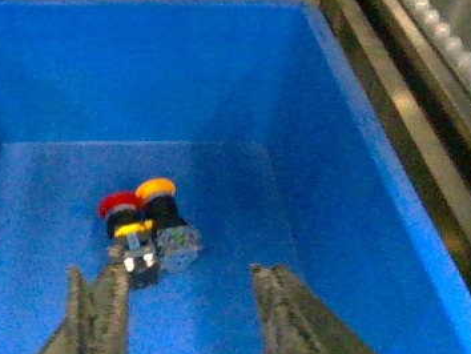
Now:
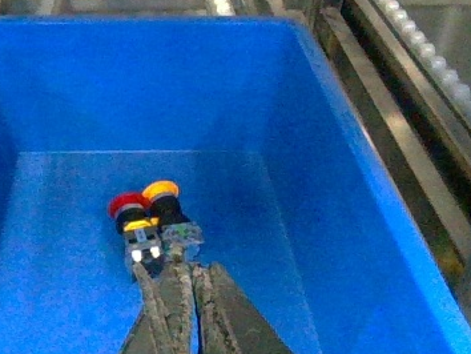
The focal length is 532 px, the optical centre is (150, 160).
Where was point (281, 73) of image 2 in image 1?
[288, 59]
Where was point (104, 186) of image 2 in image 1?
[94, 181]
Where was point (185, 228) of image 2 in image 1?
[182, 232]
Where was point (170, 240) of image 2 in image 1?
[166, 246]
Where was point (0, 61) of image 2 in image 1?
out of view
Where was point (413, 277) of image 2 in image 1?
[447, 314]
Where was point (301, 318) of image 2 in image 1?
hidden
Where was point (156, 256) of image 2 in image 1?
[150, 264]
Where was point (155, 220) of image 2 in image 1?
[149, 223]
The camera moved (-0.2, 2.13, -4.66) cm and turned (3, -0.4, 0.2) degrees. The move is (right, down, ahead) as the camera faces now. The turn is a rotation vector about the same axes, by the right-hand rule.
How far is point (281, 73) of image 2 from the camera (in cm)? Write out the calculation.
Same point in image 1: (288, 59)
Lens distortion: small
Corrected for the turn = (288, 59) rotated by (-3, 0.4, -0.2) degrees = (290, 87)
Disparity in y = 87 - 73 = 14 px
Pixels from centre = 87 - 160 = -73 px
Depth = (focal length * move down - pixels from centre * move ahead) / disparity = (532 * 2.13 - (-73) * (-4.66)) / 14 = (1133.16 - 340.18) / 14 = 792.98 / 14 = 56.6 cm
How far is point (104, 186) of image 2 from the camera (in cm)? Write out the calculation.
Same point in image 1: (94, 181)
Lens distortion: small
Corrected for the turn = (94, 181) rotated by (-3, 0.4, -0.2) degrees = (98, 209)
Disparity in y = 209 - 186 = 23 px
Pixels from centre = 209 - 160 = 49 px
Depth = (focal length * move down - pixels from centre * move ahead) / disparity = (532 * 2.13 - 49 * (-4.66)) / 23 = (1133.16 - (-228.34)) / 23 = 1361.5 / 23 = 59.2 cm
